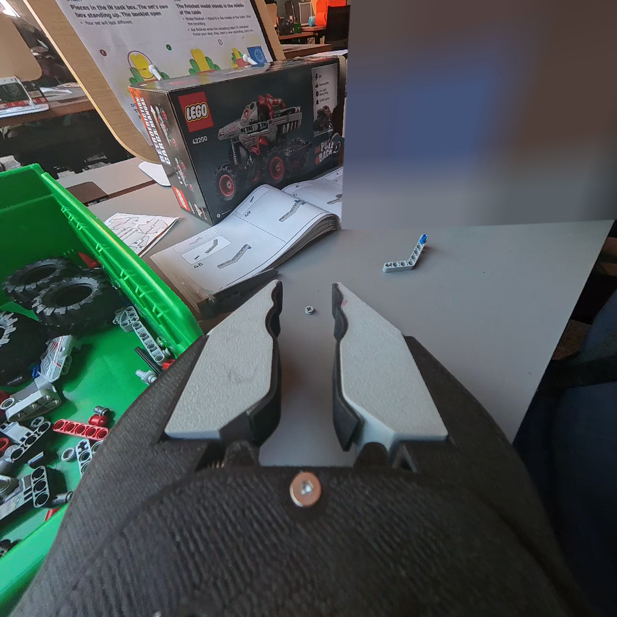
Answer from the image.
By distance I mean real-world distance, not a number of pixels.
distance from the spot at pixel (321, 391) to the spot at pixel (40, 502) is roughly one hundred seventy millimetres
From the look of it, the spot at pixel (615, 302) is two hundred seven millimetres from the camera.
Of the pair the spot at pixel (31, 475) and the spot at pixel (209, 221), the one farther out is the spot at pixel (209, 221).
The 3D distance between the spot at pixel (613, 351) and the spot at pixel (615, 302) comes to sixty-three millimetres.
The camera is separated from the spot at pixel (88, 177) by four hundred ninety-two millimetres.
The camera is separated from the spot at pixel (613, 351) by one hundred seventy-four millimetres.
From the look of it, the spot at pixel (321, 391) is one hundred eighty-six millimetres from the camera.
